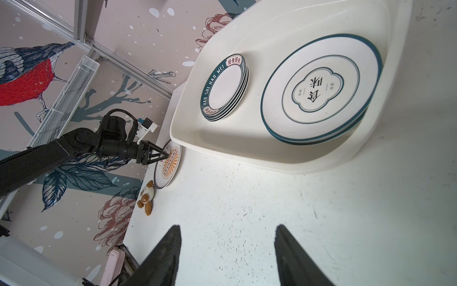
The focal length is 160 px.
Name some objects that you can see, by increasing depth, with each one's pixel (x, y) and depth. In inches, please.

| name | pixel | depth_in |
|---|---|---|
| large white plate | [320, 89] | 10.6 |
| white plastic basin | [269, 31] | 15.2 |
| small white plate | [233, 106] | 15.8 |
| small white plate | [223, 84] | 18.4 |
| brown plush toy | [146, 195] | 22.1 |

